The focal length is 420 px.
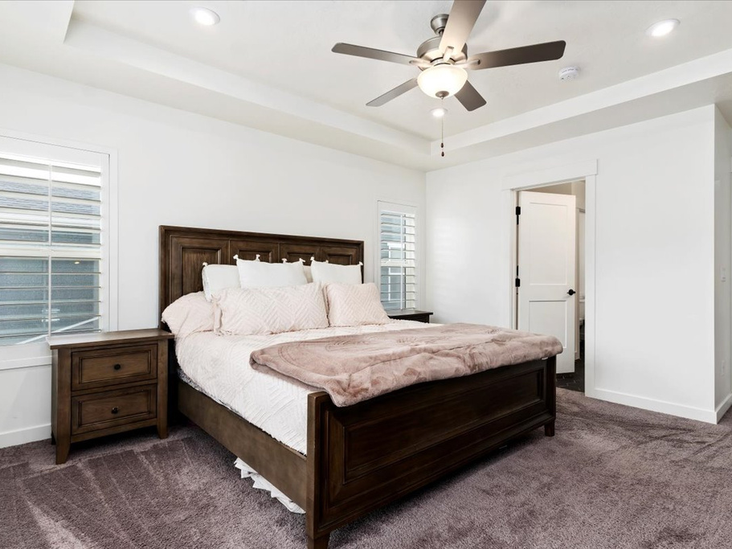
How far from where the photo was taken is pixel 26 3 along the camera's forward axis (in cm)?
219

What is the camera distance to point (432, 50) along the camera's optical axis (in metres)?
2.30

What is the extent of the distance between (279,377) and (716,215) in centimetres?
356

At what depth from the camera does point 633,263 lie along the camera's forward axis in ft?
12.1

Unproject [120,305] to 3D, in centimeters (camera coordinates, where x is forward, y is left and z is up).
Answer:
(322, 186, -23)

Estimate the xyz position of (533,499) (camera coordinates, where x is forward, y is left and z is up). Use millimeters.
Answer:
(2138, -865, -1157)

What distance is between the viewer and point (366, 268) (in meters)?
4.85

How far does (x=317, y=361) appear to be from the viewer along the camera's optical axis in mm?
1951

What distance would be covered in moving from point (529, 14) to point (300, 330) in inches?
100

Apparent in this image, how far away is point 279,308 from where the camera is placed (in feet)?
10.4

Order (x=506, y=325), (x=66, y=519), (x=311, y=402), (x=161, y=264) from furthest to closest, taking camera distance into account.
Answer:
(x=506, y=325) → (x=161, y=264) → (x=66, y=519) → (x=311, y=402)

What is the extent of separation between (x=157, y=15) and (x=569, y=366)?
5.01 m

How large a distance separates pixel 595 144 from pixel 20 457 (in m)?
5.08

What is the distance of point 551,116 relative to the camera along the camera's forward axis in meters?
3.69

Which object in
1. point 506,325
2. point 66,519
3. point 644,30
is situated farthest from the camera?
point 506,325

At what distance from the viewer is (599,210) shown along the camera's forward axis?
3898 millimetres

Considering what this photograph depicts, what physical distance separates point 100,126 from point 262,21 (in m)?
1.54

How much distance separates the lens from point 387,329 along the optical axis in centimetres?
340

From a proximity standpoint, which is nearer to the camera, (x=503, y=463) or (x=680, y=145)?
(x=503, y=463)

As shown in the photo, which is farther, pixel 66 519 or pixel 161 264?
pixel 161 264

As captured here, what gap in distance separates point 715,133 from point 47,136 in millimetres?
4958

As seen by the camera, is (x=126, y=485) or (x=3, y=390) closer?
(x=126, y=485)

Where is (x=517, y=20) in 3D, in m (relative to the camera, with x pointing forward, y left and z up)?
(2.47, -0.90, 1.51)
